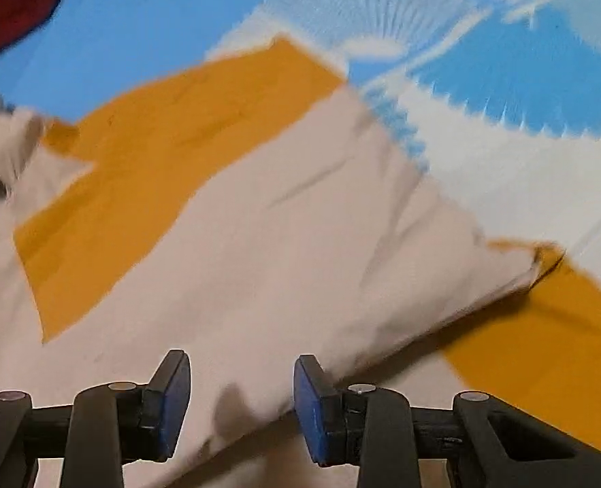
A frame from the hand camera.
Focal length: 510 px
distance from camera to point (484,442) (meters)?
Looks like 0.075 m.
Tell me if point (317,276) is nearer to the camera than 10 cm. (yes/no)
no
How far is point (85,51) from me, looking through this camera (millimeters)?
Maybe 470 mm.
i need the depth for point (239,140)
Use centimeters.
Roughly 28.8 cm.
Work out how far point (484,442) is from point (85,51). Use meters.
roughly 0.523 m
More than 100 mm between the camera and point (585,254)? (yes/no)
yes
